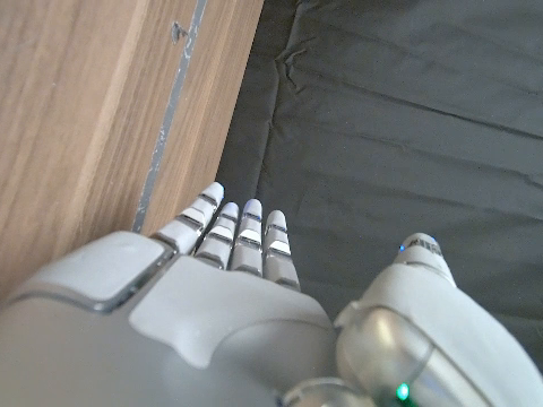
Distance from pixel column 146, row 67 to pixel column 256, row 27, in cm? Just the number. 39.8
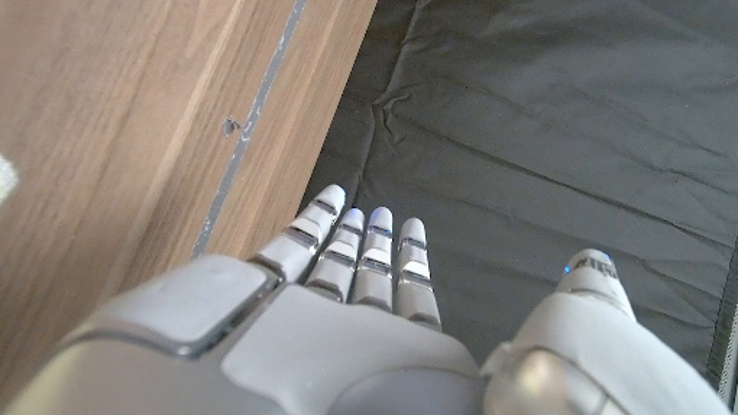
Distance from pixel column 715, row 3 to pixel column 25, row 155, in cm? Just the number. 102.0
